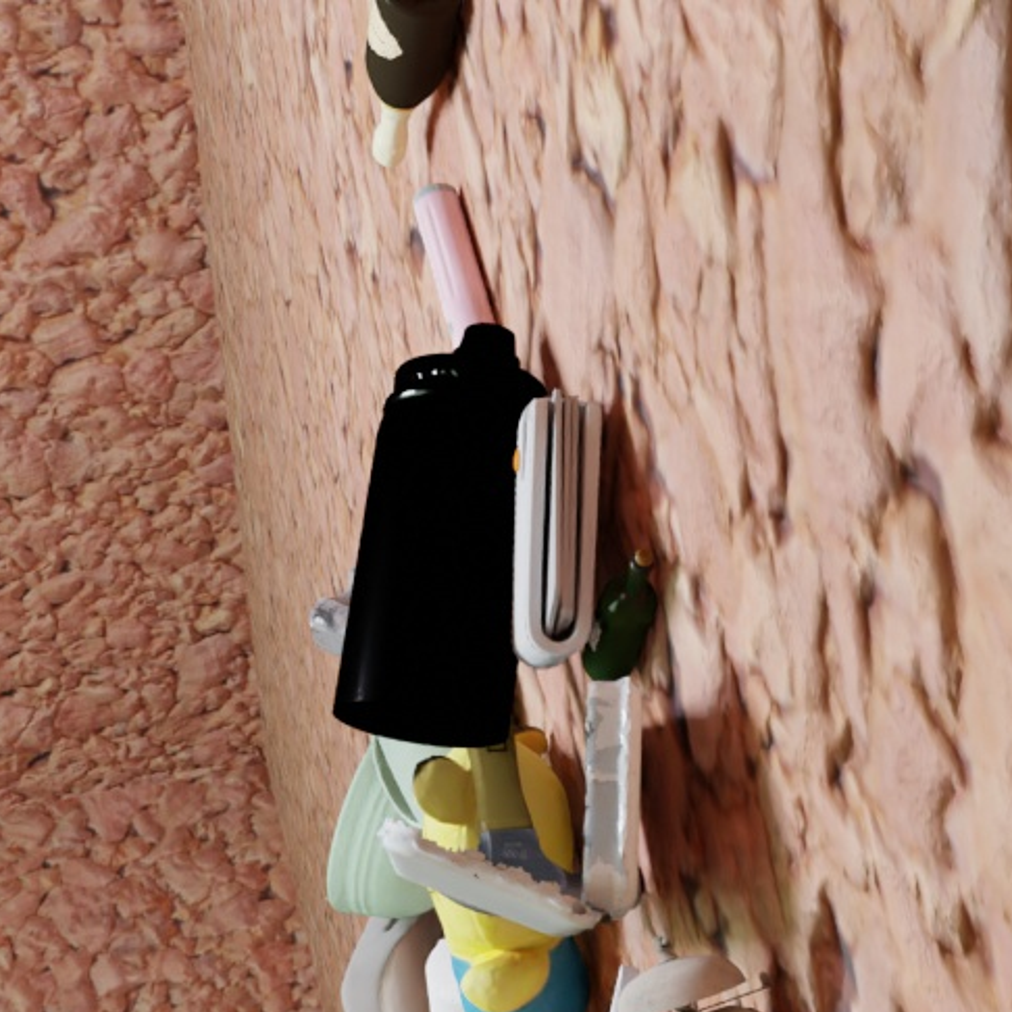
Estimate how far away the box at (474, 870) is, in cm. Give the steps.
Opposite edges: (381, 828), (640, 827)
Actual span parallel to the image plane: about 11.1 cm
Apparent span = sqrt((640 - 381)^2 + (828 - 827)^2) = 259 px
Focal length: about 1910 px
Depth = focal length * actual span / apparent span = 1910 * 11.1 / 259 = 81.9 cm
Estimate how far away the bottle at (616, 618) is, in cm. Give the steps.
Opposite edges: (646, 556), (602, 682)
Actual span parallel to the image plane: about 5.8 cm
Apparent span = sqrt((646 - 602)^2 + (682 - 556)^2) = 133 px
Depth = focal length * actual span / apparent span = 1910 * 5.8 / 133 = 83.3 cm
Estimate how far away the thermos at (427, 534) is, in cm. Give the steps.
Opposite edges: (476, 325), (430, 746)
Actual span parallel to the image plane: about 20.8 cm
Apparent span = sqrt((476 - 430)^2 + (746 - 325)^2) = 424 px
Depth = focal length * actual span / apparent span = 1910 * 20.8 / 424 = 93.7 cm
